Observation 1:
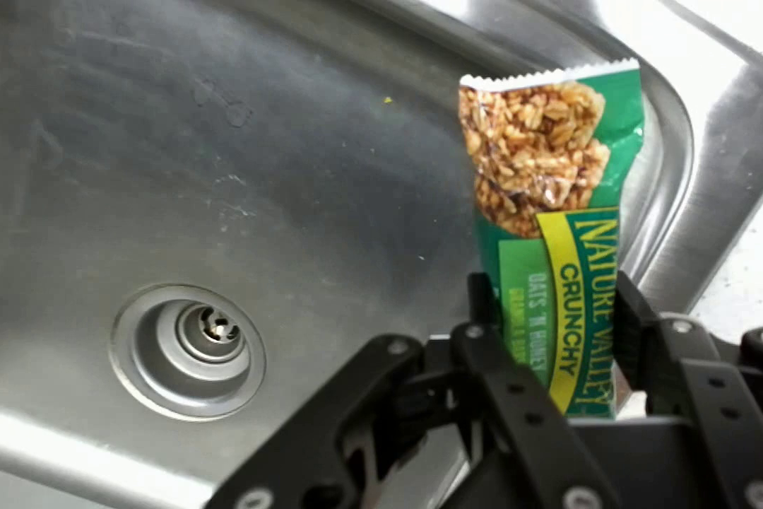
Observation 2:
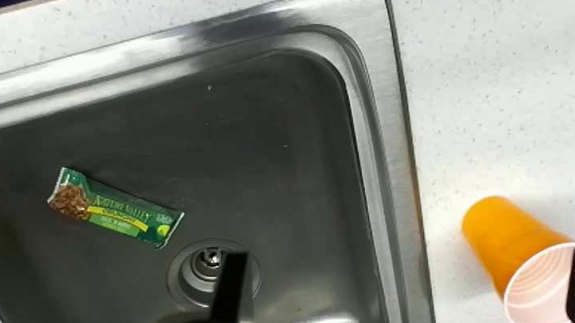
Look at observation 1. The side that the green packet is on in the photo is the right.
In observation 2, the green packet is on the left.
